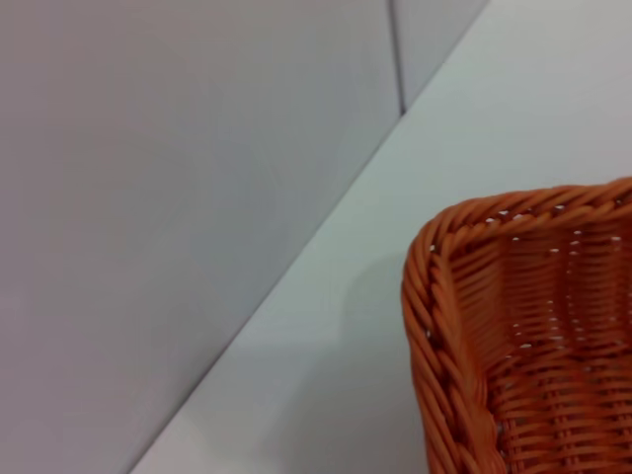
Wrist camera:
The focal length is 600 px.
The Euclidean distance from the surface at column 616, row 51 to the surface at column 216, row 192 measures twenty-nine centimetres.
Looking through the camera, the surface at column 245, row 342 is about thirty-four centimetres away.
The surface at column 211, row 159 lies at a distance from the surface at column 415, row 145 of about seventeen centimetres.
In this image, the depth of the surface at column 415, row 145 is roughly thirty-nine centimetres.
